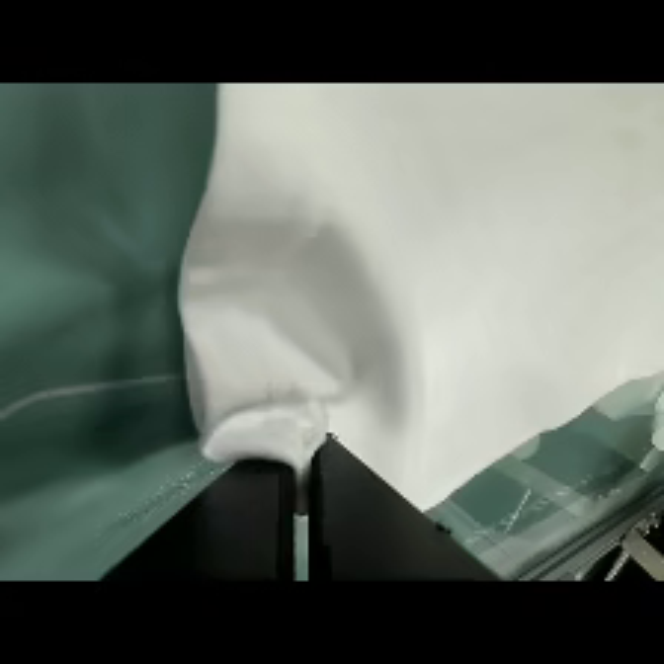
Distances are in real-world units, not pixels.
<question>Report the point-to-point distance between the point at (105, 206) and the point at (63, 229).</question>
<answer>7 millimetres.</answer>
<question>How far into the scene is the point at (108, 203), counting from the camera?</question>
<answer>111 millimetres.</answer>
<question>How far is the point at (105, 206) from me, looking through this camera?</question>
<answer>111 millimetres.</answer>
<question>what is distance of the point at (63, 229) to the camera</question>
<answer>108 millimetres.</answer>
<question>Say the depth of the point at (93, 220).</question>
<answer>111 millimetres.</answer>
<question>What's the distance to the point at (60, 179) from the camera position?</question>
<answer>104 millimetres.</answer>
